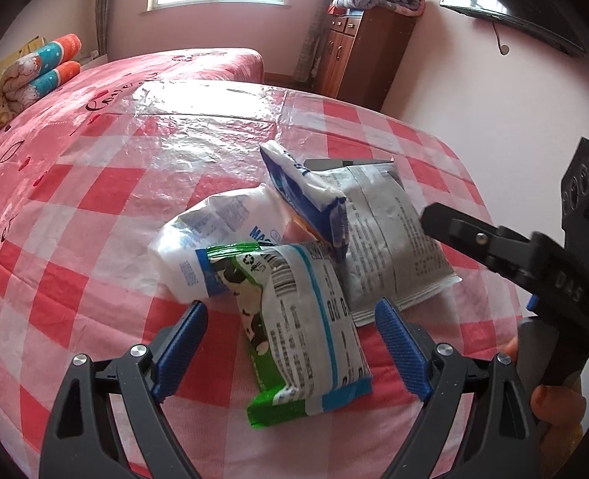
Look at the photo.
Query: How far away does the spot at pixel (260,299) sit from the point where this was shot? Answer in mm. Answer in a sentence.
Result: The spot at pixel (260,299) sits about 111 mm away.
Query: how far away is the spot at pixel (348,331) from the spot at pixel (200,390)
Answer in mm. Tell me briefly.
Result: Just about 86 mm.
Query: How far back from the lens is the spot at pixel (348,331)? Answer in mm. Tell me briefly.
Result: Around 110 mm.
